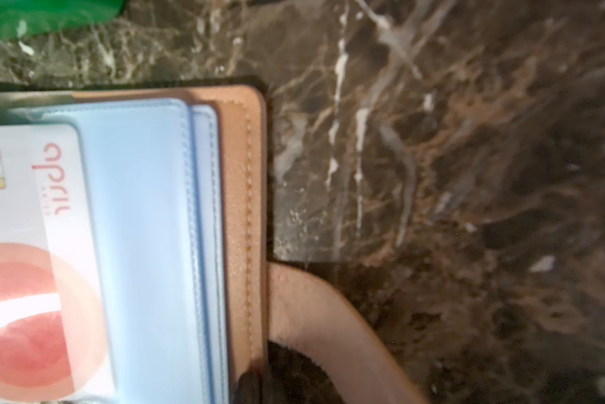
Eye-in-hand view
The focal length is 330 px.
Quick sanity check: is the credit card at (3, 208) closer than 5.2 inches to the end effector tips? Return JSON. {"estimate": true}
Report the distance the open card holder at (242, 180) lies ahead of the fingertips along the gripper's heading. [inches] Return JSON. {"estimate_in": 0.4}
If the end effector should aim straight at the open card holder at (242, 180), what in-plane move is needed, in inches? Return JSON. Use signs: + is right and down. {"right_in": -0.2, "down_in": -2.2}
